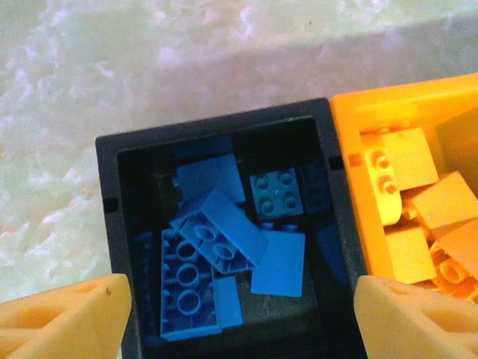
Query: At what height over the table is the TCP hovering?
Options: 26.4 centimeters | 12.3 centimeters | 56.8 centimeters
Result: 12.3 centimeters
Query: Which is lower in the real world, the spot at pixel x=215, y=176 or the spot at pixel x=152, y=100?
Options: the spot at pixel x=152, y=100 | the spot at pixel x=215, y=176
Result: the spot at pixel x=152, y=100
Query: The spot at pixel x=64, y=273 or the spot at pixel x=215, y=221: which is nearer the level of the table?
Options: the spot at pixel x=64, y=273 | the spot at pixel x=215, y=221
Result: the spot at pixel x=64, y=273
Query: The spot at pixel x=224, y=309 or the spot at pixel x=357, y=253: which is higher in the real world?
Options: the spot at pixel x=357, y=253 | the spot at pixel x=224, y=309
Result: the spot at pixel x=357, y=253
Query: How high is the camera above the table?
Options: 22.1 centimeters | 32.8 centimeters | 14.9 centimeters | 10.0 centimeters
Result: 22.1 centimeters
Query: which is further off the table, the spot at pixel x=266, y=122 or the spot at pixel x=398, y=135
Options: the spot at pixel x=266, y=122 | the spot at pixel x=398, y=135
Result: the spot at pixel x=266, y=122
